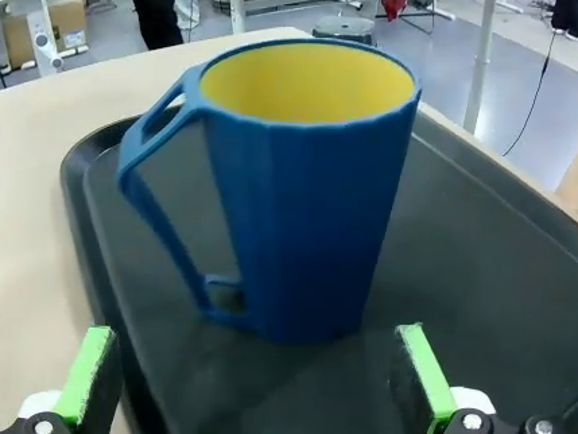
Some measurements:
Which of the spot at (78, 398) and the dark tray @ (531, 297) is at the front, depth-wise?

the spot at (78, 398)

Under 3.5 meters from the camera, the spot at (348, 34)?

Yes.

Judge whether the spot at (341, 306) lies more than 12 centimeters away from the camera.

Yes.

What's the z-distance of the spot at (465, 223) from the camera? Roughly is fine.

28 centimeters or so.

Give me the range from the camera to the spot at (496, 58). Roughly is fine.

Depth: 282 centimeters.

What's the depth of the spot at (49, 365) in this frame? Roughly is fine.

The depth is 21 centimeters.

